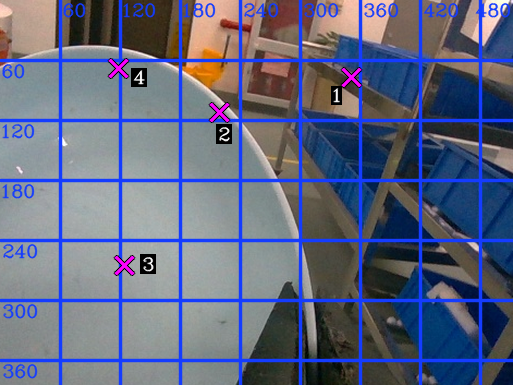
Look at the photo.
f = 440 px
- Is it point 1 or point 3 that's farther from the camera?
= point 1
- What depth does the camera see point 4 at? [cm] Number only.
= 12.9
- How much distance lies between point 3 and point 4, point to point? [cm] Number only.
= 5.8
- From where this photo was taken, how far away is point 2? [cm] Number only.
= 10.9
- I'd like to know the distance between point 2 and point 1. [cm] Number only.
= 203.4
